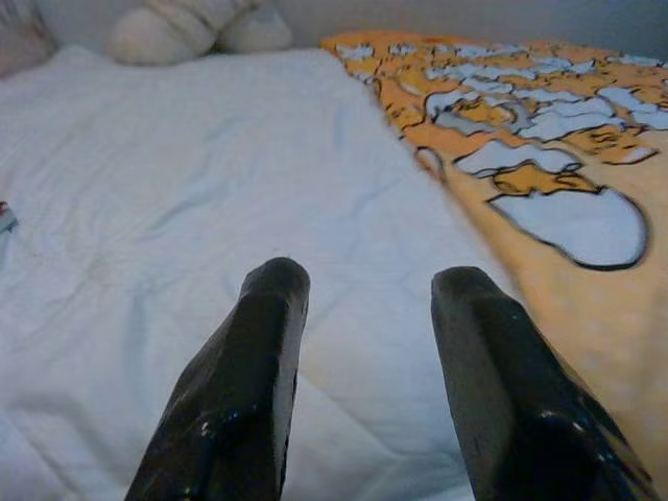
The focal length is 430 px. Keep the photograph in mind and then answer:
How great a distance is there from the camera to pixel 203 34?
1079 mm

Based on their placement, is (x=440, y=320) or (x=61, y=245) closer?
(x=440, y=320)

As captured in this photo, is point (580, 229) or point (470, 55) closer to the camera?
point (580, 229)

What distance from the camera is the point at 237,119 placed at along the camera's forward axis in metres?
0.664

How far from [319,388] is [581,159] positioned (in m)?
0.410

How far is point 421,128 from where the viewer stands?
1.996 ft

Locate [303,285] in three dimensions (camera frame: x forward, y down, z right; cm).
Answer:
(9.7, 0.7, -0.8)

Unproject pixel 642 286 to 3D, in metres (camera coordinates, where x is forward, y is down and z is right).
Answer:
(0.332, 0.025, 0.236)

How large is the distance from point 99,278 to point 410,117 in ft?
1.585

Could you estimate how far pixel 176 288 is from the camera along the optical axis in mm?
334

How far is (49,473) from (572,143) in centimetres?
61.0

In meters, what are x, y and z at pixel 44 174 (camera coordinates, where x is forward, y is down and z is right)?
(0.489, -0.091, -0.338)

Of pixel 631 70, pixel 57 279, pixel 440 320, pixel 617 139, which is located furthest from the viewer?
pixel 631 70

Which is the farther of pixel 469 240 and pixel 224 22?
pixel 224 22

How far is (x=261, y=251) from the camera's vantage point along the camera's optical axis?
37.6cm

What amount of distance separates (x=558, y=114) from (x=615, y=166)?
23.6 centimetres

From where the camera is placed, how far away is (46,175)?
48.7 centimetres

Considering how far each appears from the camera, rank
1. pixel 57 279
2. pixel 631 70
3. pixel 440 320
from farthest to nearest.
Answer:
pixel 631 70, pixel 57 279, pixel 440 320

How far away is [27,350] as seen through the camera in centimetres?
28.7

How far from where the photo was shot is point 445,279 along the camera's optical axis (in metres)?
0.100

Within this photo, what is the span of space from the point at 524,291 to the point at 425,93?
519 mm

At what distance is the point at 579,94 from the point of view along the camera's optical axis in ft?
2.537

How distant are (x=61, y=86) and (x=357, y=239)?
0.782 m
